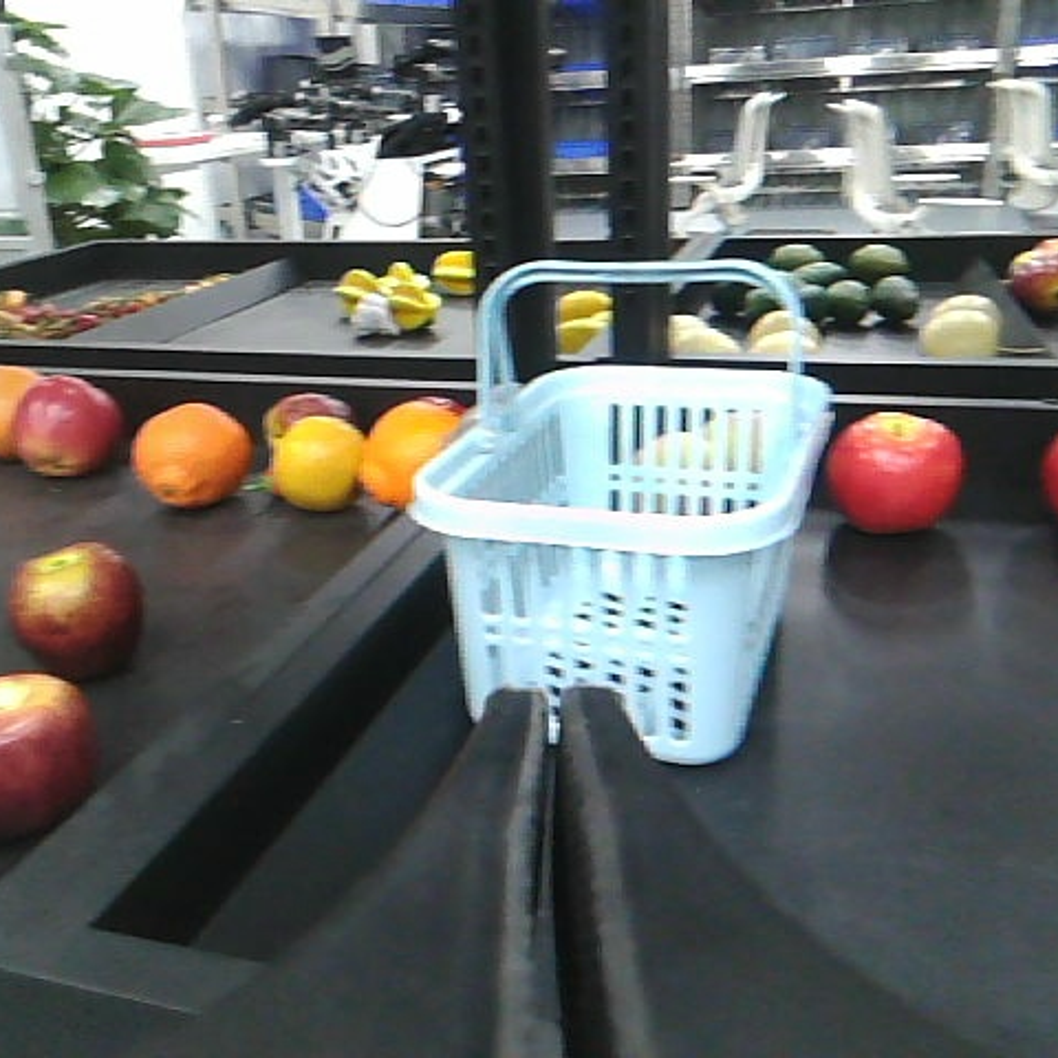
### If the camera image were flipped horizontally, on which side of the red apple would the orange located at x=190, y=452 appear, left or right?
right

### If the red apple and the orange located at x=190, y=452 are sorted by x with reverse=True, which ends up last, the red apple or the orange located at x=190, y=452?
the orange

